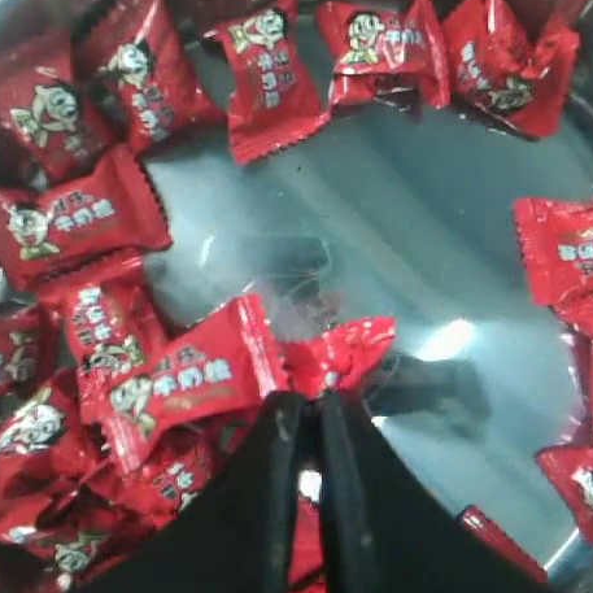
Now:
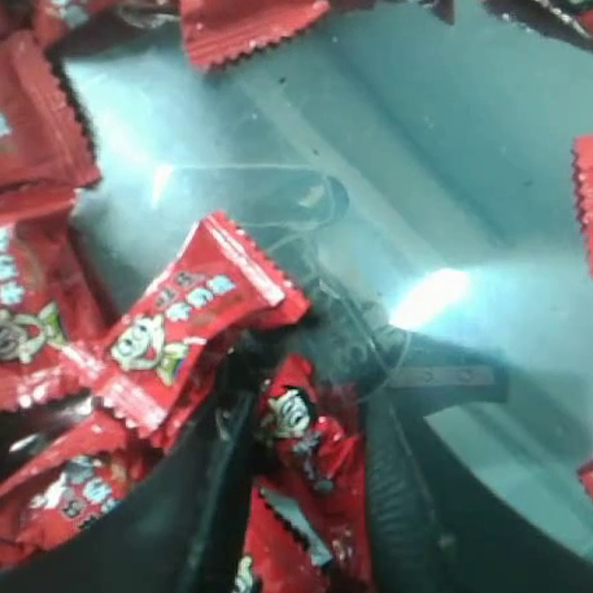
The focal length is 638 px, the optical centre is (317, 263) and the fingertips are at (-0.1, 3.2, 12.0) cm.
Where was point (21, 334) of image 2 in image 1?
[114, 361]
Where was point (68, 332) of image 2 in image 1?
[145, 356]
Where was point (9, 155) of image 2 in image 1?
[113, 228]
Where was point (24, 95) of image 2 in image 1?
[122, 187]
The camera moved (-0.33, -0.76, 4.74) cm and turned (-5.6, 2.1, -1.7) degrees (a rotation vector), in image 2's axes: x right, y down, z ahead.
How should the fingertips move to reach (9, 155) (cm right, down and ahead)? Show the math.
Match in image 1: (113, 228)
Lens distortion: small
With the camera's turn undone = (113, 228) rotated by (5.6, -2.1, 1.7) degrees = (87, 158)
Disparity in x = 87 - 9 = 78 px
Pixels from centre = 87 - 317 = -230 px
Depth = (focal length * move right - pixels from centre * move ahead) / disparity = (638 * (-0.33) - (-230) * 4.74) / 78 = (-210.54 - (-1090.2)) / 78 = 879.66 / 78 = 11.3 cm
Right of the camera = (x - centre x) * depth / focal length = (9 - 317) * 11.3 / 638 = -5.5 cm
Down from the camera = (y - centre y) * depth / focal length = (155 - 263) * 11.3 / 638 = -1.9 cm
Offset = (right, down, depth) - fingertips = (-5.5, -1.9, 11.3) - (-0.1, 3.2, 12.0) = (-5.4, -5.1, -0.7) cm
Between the fingers? no
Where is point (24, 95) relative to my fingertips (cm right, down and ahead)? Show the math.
Match in image 1: (122, 187)
Lens distortion: small
With the camera's turn undone = (122, 187) rotated by (5.6, -2.1, 1.7) degrees = (96, 115)
Disparity in x = 96 - 24 = 72 px
Pixels from centre = 96 - 317 = -221 px
Depth = (focal length * move right - pixels from centre * move ahead) / disparity = (638 * (-0.33) - (-221) * 4.74) / 72 = (-210.54 - (-1047.54)) / 72 = 837 / 72 = 11.6 cm
Right of the camera = (x - centre x) * depth / focal length = (24 - 317) * 11.6 / 638 = -5.3 cm
Down from the camera = (y - centre y) * depth / focal length = (95 - 263) * 11.6 / 638 = -3.1 cm
Offset = (right, down, depth) - fingertips = (-5.3, -3.1, 11.6) - (-0.1, 3.2, 12.0) = (-5.2, -6.3, -0.4) cm
Between the fingers? no
